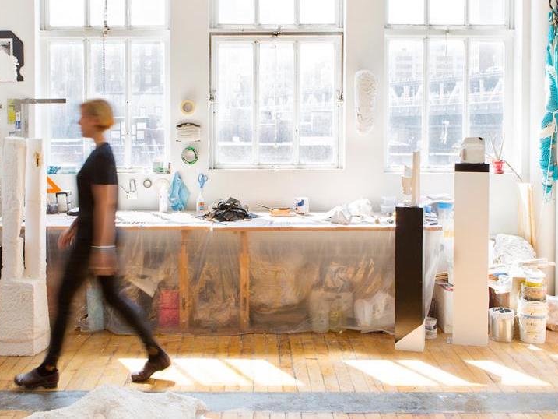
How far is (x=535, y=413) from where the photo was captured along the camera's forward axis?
4363 millimetres

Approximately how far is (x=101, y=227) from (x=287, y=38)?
9.54 ft

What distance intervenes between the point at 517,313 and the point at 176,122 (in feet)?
9.53

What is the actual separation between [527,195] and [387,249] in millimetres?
1355

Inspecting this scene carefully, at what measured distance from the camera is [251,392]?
4709 millimetres

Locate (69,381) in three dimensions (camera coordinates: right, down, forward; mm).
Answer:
(-1182, 968, 4856)

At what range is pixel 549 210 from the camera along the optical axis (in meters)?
6.66

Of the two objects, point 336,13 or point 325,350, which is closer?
point 325,350

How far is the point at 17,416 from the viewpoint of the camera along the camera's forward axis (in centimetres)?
423

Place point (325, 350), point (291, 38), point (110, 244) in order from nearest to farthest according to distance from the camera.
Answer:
point (110, 244)
point (325, 350)
point (291, 38)

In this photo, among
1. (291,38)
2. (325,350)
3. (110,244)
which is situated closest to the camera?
(110,244)

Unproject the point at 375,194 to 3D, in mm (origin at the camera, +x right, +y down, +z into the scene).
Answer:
(755, -119, 6859)

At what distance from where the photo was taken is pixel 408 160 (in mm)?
6941

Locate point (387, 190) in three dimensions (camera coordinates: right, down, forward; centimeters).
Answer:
(85, -15, 687)

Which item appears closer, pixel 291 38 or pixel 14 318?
pixel 14 318

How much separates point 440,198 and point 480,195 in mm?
687

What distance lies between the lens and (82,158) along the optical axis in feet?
22.8

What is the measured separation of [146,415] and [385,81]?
3756 mm

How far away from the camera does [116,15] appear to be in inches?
271

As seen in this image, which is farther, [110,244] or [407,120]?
[407,120]

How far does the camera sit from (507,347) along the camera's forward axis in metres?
5.70

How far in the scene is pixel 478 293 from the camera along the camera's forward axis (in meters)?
5.74

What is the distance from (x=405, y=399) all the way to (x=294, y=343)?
1.33m
